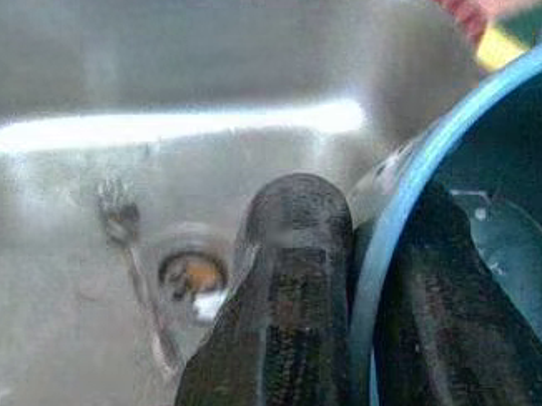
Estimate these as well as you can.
Relative to the camera, the point at (268, 37) sits at a depth of 51.4 cm.
Relative to the camera, the point at (221, 252) sits at a depth of 50.6 cm.
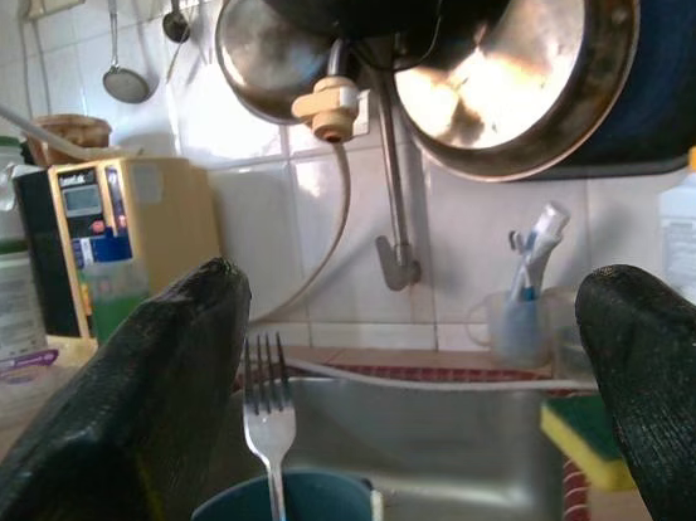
Relative to the camera, the point at (130, 290) sits at a depth of 55.0 cm.
Relative to the camera, the point at (281, 33) sits at a depth of 56.5 cm.
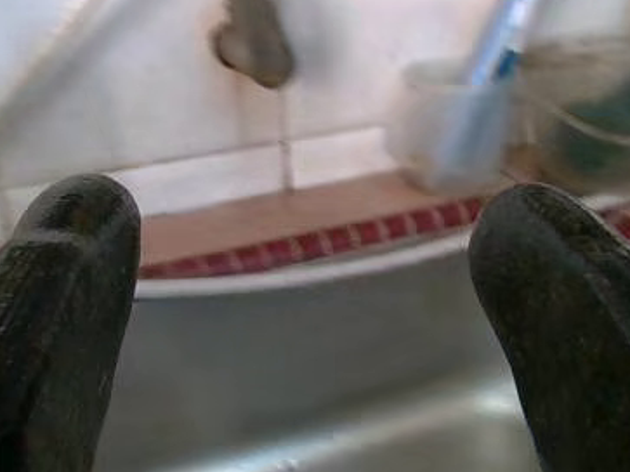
Relative to the camera, the point at (523, 96) sits at a depth of 45.6 cm.
Relative to the camera, the point at (188, 436) sits at a depth of 44.1 cm.
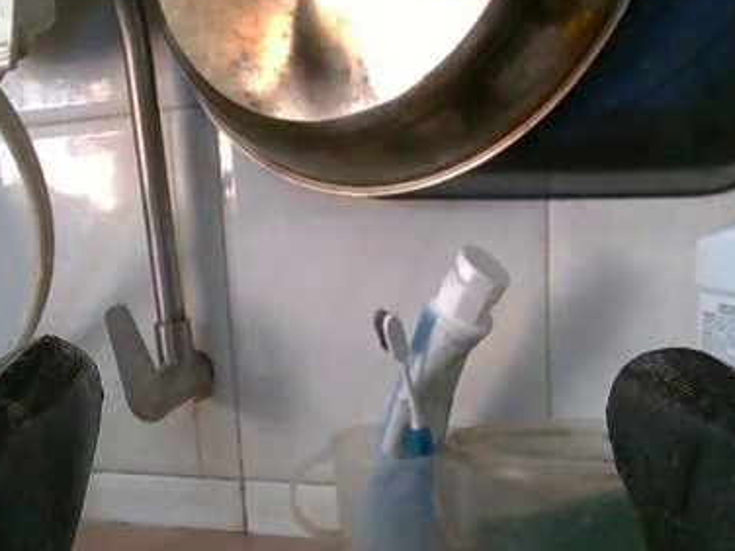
Relative to the camera, the point at (264, 266) sits at a depth of 48.7 cm.
Relative to the camera, the point at (63, 423) sits at a depth of 8.2 cm.
